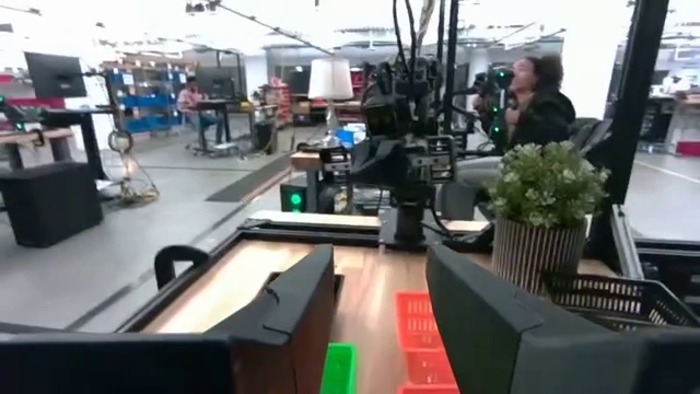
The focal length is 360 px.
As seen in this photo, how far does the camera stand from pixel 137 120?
4.761m

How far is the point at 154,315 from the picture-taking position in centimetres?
51.3

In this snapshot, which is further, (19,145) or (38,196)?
(19,145)

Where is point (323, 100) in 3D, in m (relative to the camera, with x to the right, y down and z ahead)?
(-0.175, -0.600, 2.125)

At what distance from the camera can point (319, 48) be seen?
458.1 cm

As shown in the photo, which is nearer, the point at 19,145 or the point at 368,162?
the point at 368,162

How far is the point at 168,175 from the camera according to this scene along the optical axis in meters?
4.659

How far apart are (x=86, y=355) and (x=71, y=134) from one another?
4.248m

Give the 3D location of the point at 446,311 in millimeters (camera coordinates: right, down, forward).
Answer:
(23, 28, 88)

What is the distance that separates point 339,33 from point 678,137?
4465 millimetres

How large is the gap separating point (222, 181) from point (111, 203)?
120.5 cm

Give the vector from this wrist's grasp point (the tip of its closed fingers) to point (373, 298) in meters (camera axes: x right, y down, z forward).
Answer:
(0.023, 0.136, 0.452)

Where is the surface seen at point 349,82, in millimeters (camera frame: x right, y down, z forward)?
(-18, -688, 2074)

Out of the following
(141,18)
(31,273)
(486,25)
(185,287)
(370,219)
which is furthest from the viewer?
(141,18)

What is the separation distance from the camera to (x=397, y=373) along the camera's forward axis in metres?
0.412

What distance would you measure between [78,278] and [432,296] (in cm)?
281.0

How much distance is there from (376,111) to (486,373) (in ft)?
1.590

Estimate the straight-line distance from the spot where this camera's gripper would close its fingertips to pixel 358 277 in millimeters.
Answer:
530

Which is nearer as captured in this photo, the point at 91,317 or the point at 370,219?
the point at 370,219

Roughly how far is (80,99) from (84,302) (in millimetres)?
2784

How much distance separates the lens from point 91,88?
386.1 centimetres

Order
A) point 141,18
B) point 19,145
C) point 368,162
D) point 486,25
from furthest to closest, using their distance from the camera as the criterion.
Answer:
point 141,18 > point 486,25 > point 19,145 > point 368,162

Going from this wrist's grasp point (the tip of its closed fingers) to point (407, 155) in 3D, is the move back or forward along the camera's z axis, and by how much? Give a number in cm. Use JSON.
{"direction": "forward", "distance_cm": 38.0}

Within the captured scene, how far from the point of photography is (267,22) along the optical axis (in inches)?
176.74

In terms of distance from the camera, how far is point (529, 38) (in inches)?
151.24

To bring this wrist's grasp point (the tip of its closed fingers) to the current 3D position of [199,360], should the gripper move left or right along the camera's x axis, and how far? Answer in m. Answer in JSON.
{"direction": "left", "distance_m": 0.025}

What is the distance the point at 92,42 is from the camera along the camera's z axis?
419.1 centimetres
